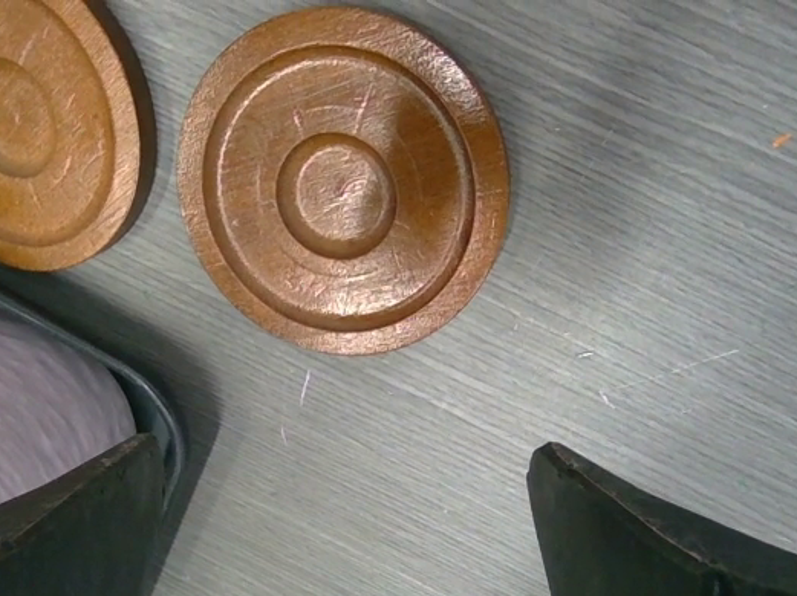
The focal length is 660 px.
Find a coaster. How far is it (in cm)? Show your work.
Pixel: (344, 171)
Edge pixels: (178, 181), (508, 181)
Span in pixels = 508 − 178 = 330 px
Physical span ≈ 10.8 cm
Depth = focal length × physical span / span in pixels = 660 × 10.8 / 330 = 21.6 cm
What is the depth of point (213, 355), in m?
0.262
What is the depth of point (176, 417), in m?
0.254
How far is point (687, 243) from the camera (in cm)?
19.9
